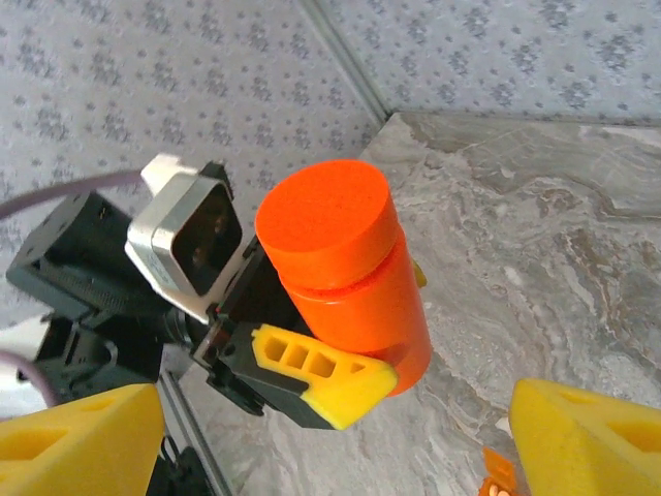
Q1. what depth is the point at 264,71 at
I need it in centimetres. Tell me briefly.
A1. It's roughly 76 centimeters from the lens.

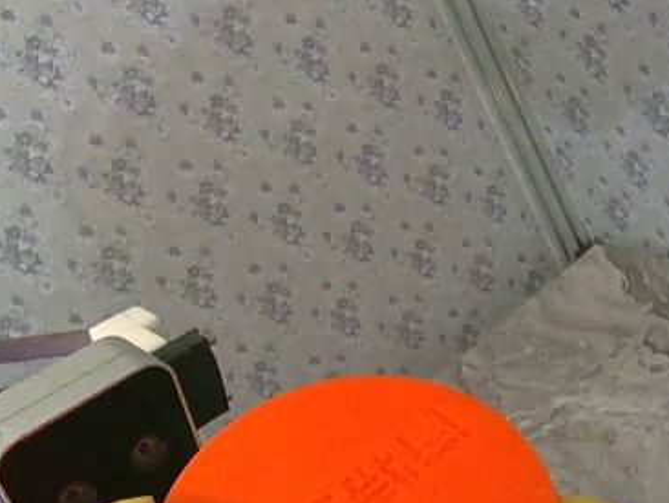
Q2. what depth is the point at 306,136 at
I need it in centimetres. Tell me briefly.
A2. It's roughly 77 centimeters from the lens.

